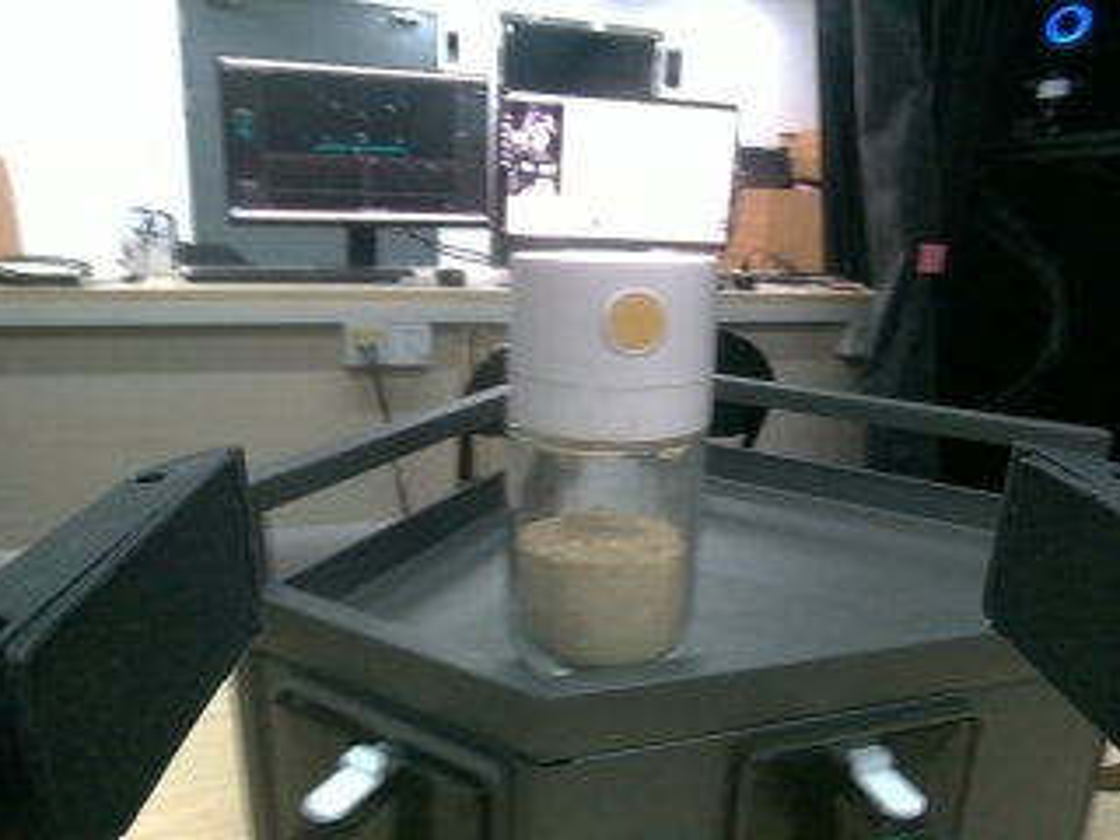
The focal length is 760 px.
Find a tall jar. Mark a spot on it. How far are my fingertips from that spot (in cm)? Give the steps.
Where the fingertips would meet: pixel (615, 464), depth: about 11.2 cm
Tall jar: pixel (610, 306), depth: about 20.0 cm
Ahead = object depth - fingertip depth = 20.0 - 11.2 = 8.8 cm
Right of the fingertips: about 0.7 cm
Down from the fingertips: about -3.6 cm
Straight-line distance = sqrt(ahead^2 + right^2 + down^2) = sqrt(8.8^2 + 0.7^2 + (-3.6)^2) = 9.5 cm
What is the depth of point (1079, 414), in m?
1.390
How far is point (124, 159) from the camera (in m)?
3.511
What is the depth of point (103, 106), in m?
3.447
